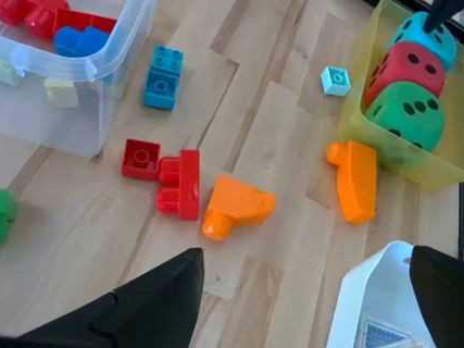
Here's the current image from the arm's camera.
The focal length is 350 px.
the yellow tray depth (from camera) = 447 millimeters
the green die at pixel (406,110) measured width = 87 millimeters
distance between the yellow tray at pixel (435,169) and the orange block at pixel (242,204) = 260 millimeters
